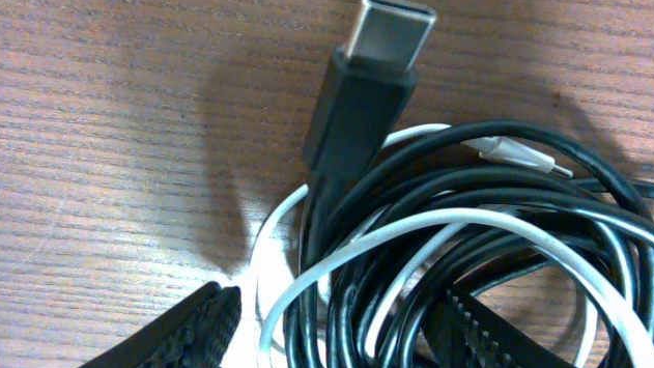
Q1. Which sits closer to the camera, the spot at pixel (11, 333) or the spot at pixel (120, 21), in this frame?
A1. spot at pixel (120, 21)

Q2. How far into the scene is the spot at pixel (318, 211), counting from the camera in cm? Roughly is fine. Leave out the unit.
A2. 9

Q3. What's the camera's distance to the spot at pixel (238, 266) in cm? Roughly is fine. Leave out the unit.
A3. 11

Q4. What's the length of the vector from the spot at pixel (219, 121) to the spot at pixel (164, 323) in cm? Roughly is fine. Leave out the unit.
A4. 5

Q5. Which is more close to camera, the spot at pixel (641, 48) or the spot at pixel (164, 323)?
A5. spot at pixel (164, 323)

